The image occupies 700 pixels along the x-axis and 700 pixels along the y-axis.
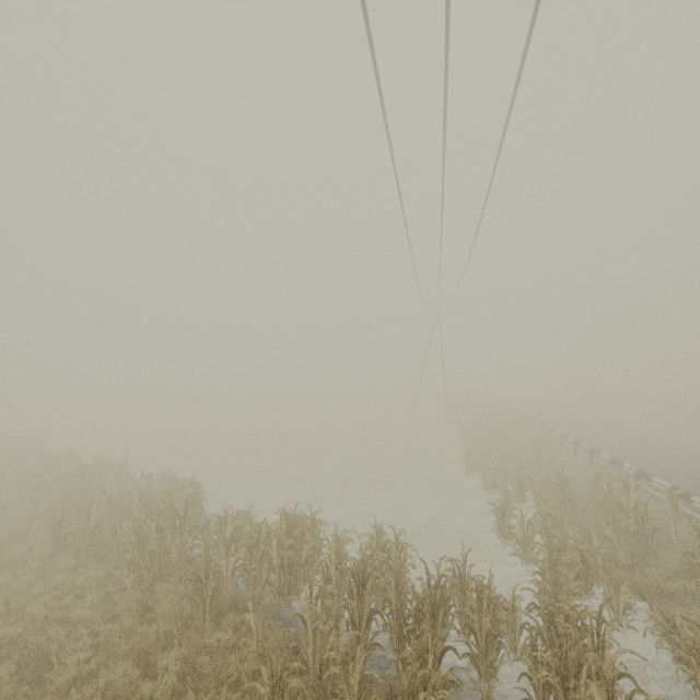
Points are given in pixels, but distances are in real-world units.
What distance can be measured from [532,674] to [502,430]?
16796mm

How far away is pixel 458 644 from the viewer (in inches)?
286

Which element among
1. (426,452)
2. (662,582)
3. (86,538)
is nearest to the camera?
(662,582)

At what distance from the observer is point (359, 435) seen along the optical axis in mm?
32719

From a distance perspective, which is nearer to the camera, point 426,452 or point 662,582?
point 662,582

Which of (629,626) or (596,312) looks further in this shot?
(596,312)

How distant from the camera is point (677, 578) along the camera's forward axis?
8.13 metres

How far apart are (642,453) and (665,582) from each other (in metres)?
12.8

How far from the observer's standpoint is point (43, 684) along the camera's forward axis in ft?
21.0

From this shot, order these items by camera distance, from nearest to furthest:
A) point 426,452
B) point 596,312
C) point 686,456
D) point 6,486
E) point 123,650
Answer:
point 123,650 < point 6,486 < point 686,456 < point 426,452 < point 596,312

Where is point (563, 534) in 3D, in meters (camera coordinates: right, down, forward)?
(5.75, 4.95, 9.41)

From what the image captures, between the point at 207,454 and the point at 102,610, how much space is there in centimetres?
2052

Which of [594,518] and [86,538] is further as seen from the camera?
[594,518]

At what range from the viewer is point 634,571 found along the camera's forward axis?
8883 millimetres

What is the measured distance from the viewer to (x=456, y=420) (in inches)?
1181

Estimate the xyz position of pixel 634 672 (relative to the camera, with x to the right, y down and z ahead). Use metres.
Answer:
(5.32, 6.01, 6.53)
